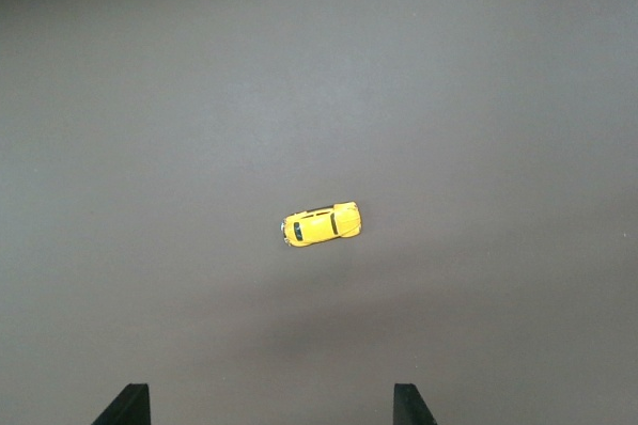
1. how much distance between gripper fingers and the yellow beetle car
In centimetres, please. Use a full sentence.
The Euclidean distance from the gripper fingertips to the yellow beetle car is 40.3 cm.
